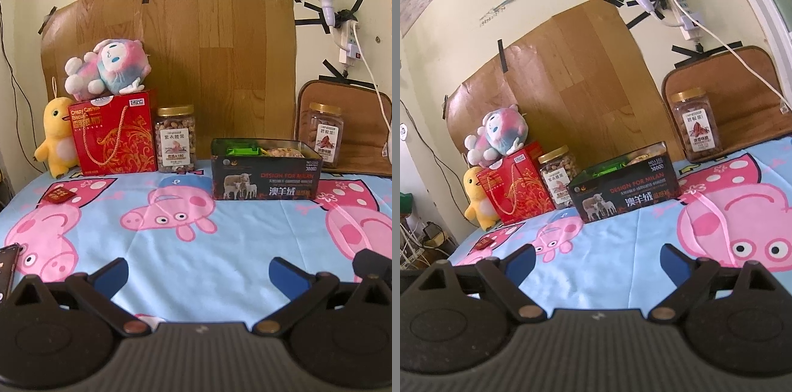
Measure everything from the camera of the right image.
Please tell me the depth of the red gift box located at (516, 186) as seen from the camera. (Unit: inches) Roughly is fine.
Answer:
Maybe 24 inches.
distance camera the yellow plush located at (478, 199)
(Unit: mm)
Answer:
Roughly 676 millimeters.
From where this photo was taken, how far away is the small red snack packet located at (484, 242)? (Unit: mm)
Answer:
It's roughly 588 millimeters from the lens.
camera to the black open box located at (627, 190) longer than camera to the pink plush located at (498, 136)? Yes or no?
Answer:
no
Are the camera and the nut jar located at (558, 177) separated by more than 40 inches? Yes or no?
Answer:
no
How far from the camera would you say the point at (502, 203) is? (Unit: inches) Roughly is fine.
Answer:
About 25 inches from the camera.
